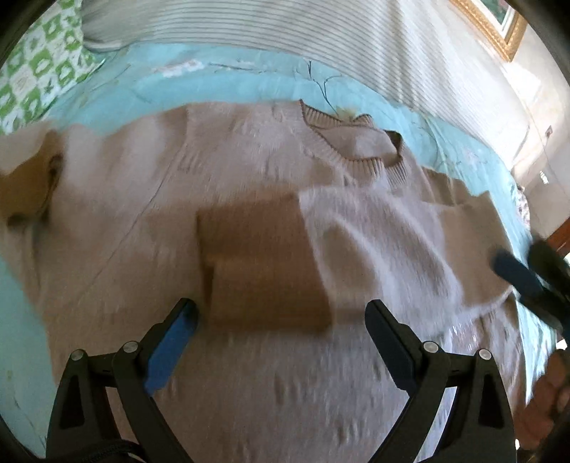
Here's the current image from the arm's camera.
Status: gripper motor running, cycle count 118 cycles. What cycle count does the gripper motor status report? 118 cycles
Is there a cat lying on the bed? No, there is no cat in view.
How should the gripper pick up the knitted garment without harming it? Gently, without snagging the knit.
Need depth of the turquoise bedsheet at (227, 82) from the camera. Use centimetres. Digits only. 20.9
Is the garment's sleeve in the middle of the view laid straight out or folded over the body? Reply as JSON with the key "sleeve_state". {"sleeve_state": "folded over the body"}
